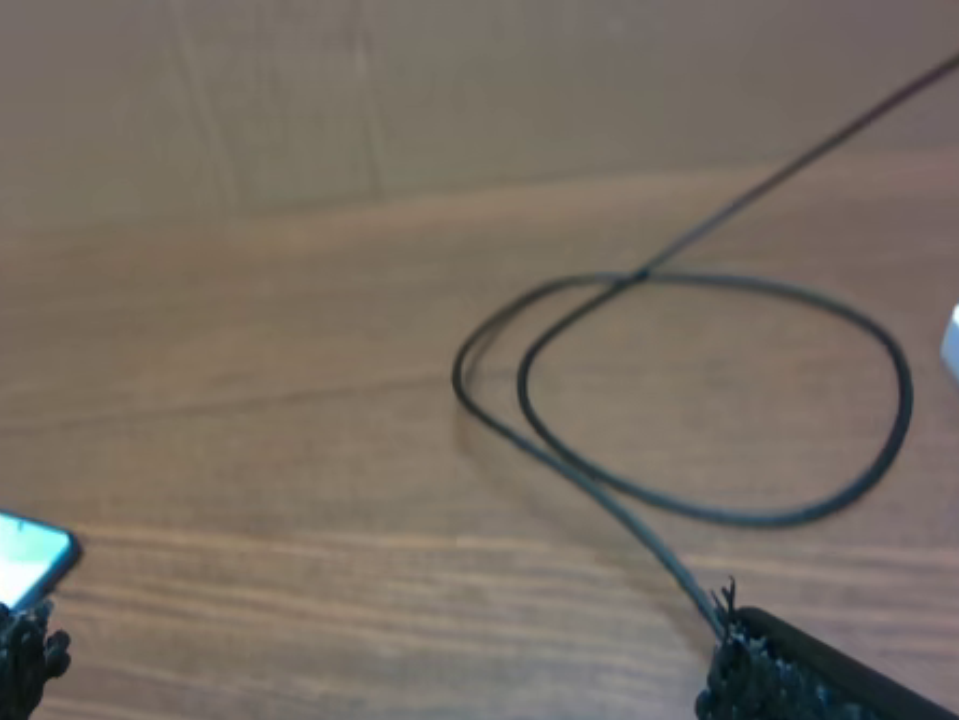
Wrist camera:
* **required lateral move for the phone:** left
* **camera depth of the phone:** 321mm
